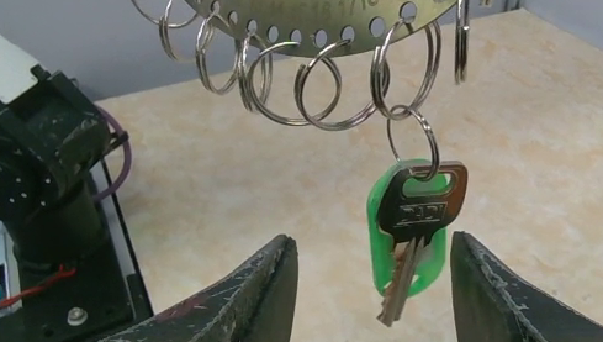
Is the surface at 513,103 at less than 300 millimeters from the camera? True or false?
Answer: false
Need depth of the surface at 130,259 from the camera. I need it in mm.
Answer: 482
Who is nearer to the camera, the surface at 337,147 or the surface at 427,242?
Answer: surface at 427,242
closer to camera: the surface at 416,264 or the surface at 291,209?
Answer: surface at 416,264
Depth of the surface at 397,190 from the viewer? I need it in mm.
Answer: 135
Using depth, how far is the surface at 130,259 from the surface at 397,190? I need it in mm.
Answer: 392
